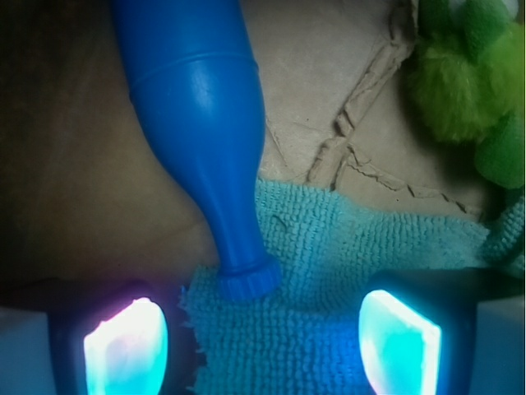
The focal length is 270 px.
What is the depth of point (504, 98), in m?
0.064
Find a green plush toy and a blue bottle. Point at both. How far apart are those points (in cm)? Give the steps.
Green plush toy: pixel (466, 80), depth ≈ 6.7 cm
Blue bottle: pixel (191, 67), depth ≈ 6.1 cm
Offset across the image ≈ 7.1 cm
Depth offset = 6.7 - 6.1 = 0.6 cm
Total distance = √(offset across the image² + depth offset²) = √(7.1² + 0.6²) = 7.1 cm
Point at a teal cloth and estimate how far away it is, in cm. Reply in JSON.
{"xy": [289, 341], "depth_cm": 6.6}
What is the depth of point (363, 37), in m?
0.085
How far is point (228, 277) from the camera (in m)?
0.069
